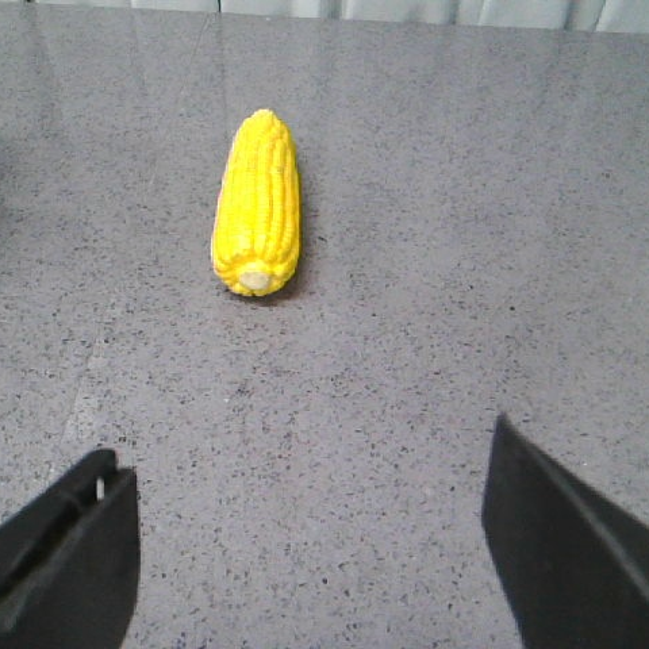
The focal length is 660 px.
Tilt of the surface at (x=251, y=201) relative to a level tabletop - 4 degrees
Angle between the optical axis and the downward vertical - 44 degrees
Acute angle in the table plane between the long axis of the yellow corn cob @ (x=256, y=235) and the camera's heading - 3 degrees
